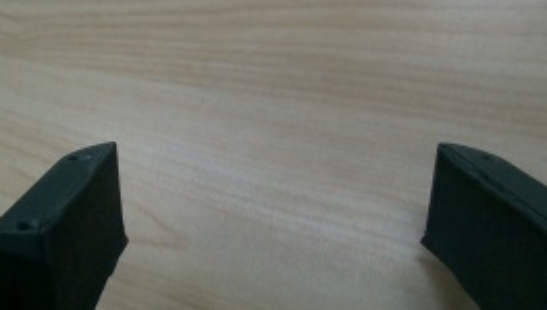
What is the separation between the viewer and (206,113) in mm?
143

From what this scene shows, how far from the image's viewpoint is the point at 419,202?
0.393 feet

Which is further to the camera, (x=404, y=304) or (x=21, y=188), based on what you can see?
(x=21, y=188)

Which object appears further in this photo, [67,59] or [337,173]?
[67,59]

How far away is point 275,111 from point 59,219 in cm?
8.2

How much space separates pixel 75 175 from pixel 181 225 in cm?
5.0

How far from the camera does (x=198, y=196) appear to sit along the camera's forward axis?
0.426ft

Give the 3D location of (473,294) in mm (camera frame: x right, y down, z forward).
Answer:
(37, 26, 87)

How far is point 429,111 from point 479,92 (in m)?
0.01

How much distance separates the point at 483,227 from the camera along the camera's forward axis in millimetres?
81

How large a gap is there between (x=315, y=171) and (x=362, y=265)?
0.093 feet

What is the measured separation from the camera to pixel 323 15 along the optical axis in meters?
0.15

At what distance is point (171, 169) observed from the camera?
0.445 ft

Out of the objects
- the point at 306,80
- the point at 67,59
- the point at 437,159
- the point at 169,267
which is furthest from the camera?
the point at 67,59

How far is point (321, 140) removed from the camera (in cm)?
13.2

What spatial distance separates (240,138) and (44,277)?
0.08 meters

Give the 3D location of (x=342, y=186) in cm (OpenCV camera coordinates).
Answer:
(1.8, 0.8, 12.4)

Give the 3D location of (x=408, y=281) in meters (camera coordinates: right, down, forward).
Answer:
(0.032, 0.030, 0.111)

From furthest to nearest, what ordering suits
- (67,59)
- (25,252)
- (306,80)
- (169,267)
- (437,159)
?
1. (67,59)
2. (306,80)
3. (169,267)
4. (437,159)
5. (25,252)

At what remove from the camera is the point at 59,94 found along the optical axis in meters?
0.16

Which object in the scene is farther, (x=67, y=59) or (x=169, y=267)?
(x=67, y=59)

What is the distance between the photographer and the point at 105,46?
165 mm
